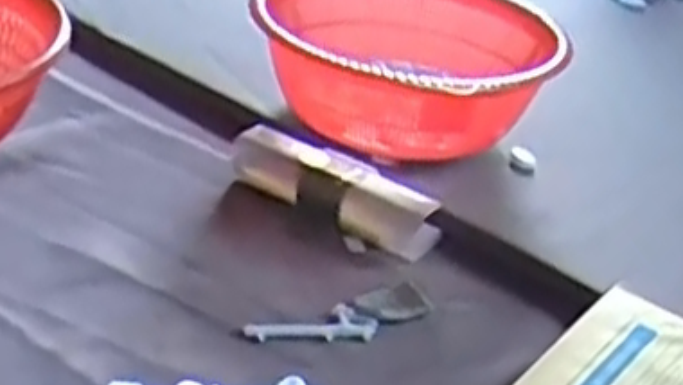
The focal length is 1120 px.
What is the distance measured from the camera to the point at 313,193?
779 millimetres

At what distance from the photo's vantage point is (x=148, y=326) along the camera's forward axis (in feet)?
2.178

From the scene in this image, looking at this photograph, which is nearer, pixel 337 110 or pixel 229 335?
pixel 229 335

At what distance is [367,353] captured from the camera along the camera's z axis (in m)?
0.648

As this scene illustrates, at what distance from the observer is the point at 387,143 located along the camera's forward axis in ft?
2.774

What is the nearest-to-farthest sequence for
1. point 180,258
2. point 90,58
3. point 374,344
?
1. point 374,344
2. point 180,258
3. point 90,58

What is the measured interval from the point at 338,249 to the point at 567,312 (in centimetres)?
16.0

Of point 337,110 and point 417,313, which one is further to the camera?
point 337,110

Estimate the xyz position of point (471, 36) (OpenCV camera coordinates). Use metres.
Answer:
(0.109, -0.129, 0.935)

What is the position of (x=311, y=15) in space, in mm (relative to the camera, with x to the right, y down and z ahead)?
(-25, -149, 947)

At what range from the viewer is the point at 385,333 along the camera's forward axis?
663mm

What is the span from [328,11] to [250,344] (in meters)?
0.377

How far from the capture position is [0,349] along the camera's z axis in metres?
0.619

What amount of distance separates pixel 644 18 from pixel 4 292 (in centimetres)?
88.1

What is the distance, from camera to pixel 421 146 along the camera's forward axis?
83.3 centimetres

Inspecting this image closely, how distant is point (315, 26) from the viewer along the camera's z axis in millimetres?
953

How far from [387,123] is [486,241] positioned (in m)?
0.137

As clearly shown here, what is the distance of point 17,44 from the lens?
0.821 m

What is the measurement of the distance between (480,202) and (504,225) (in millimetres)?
26

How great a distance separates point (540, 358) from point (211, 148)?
1.016 feet

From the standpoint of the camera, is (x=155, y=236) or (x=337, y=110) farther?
(x=337, y=110)

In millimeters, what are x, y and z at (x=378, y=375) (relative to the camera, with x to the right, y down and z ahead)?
(21, 104, 635)

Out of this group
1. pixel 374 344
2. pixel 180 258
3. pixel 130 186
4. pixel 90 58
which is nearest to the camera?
pixel 374 344
